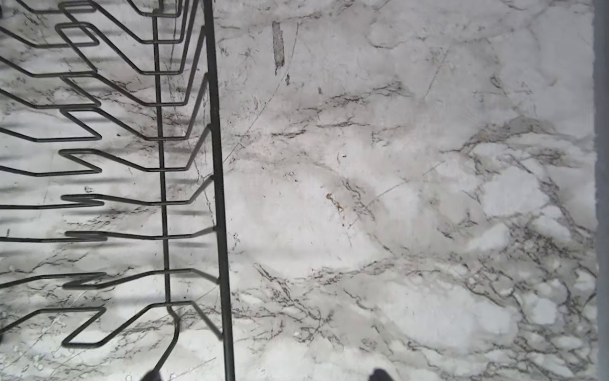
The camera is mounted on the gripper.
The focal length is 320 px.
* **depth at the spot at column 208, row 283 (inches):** 10
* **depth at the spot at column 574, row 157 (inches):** 13
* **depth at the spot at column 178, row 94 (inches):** 11
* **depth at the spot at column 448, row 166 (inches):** 12
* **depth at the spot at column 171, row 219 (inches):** 10
